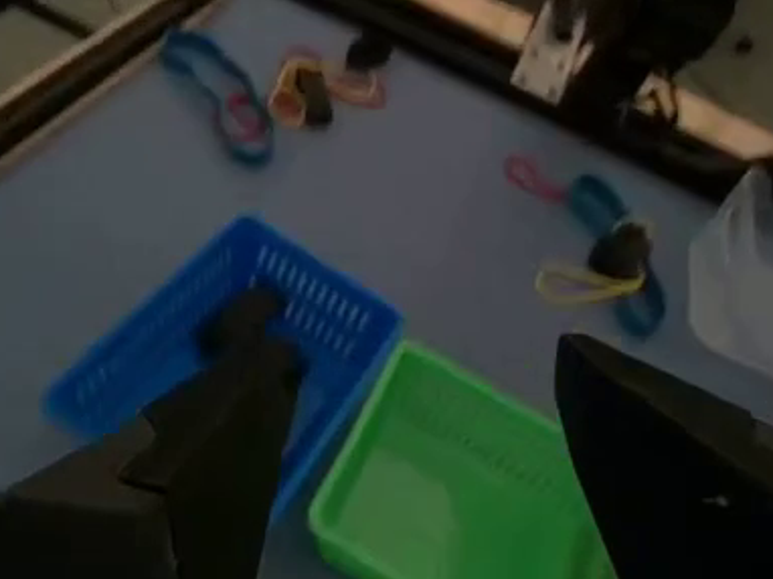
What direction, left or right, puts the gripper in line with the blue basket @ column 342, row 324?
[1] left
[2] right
[1]
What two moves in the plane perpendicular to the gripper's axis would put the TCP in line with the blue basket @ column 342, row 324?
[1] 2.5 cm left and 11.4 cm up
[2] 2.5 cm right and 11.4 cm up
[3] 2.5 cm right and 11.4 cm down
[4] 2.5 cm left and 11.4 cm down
[4]
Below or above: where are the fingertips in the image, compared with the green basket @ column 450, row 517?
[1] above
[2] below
[1]
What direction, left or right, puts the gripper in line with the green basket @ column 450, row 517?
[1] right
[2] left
[1]
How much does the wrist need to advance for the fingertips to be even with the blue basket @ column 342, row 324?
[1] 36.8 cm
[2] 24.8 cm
[2]
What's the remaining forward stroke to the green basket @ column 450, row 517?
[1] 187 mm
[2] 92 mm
[1]
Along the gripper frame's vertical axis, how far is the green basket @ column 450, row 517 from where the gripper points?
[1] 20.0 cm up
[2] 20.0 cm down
[2]
